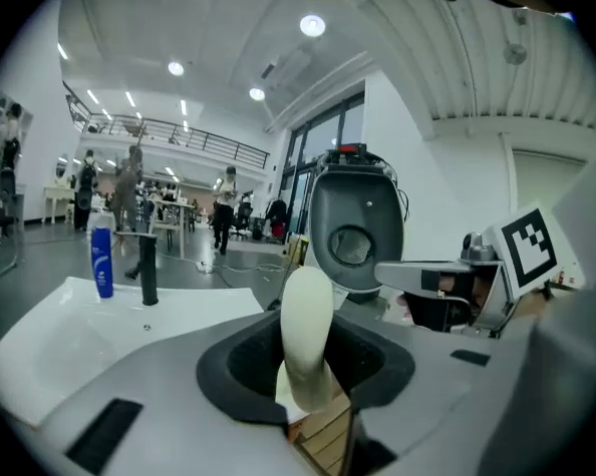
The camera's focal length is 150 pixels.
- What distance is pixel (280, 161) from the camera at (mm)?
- 5373 millimeters
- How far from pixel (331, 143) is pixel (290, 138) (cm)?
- 238.3 centimeters
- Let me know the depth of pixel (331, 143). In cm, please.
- 375.3 centimeters
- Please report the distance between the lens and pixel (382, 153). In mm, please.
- 2249 millimeters
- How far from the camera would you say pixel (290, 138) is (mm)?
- 5335 millimeters
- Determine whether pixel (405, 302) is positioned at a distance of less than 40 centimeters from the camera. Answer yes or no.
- yes
